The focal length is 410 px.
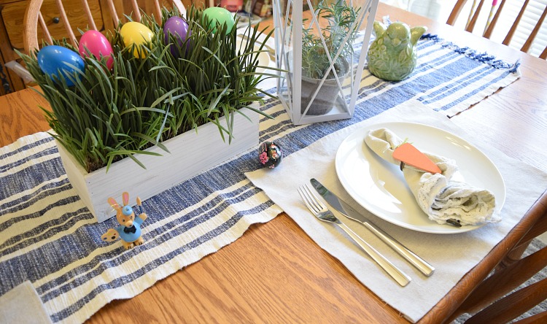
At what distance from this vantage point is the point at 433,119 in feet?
3.16

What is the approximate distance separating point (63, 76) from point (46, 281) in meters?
0.29

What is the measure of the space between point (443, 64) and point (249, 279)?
35.6 inches

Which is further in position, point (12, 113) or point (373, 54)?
point (373, 54)

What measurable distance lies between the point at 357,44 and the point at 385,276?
24.0 inches

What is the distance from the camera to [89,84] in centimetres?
61

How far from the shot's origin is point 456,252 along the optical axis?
2.14ft

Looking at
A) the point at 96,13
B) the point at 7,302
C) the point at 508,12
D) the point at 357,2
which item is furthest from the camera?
the point at 508,12

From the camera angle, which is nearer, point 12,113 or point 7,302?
point 7,302

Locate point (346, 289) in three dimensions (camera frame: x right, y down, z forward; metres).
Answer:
(0.11, 0.19, 0.60)

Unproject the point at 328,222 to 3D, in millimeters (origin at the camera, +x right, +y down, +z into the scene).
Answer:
(94, 104, 697)

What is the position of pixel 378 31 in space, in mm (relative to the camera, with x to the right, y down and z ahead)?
(269, -336, 1054)

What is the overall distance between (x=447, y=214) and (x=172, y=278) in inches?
17.6

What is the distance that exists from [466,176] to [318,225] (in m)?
0.31

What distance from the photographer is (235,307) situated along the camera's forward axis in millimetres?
575

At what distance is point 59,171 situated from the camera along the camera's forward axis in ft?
2.55

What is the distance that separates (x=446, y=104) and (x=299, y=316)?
70cm

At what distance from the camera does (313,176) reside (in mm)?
787

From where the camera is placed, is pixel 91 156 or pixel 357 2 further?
pixel 357 2

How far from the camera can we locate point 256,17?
2.36 meters

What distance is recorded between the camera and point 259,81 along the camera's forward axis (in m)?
0.78

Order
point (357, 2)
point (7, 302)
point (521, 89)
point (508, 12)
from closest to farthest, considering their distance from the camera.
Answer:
point (7, 302) → point (357, 2) → point (521, 89) → point (508, 12)

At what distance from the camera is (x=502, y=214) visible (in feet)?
2.37
